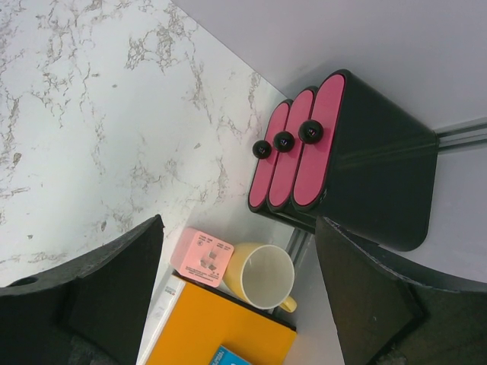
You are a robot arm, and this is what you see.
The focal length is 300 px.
[INFO] camera range to the mug (mm): 426
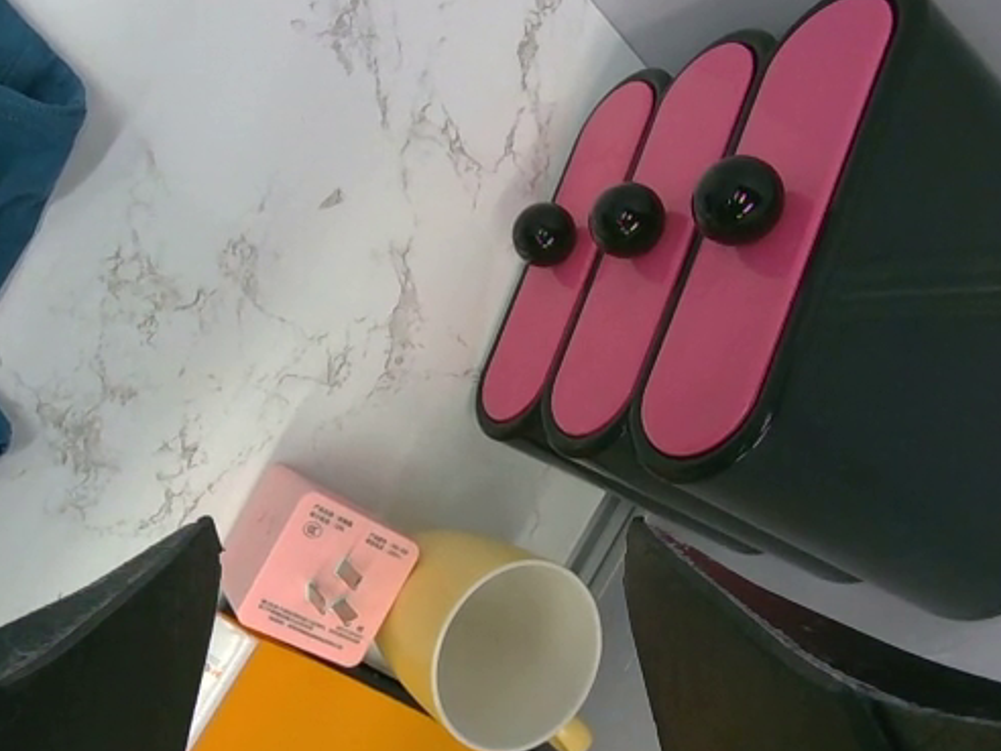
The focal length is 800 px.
[INFO] camera range to the yellow mug (mm): 365
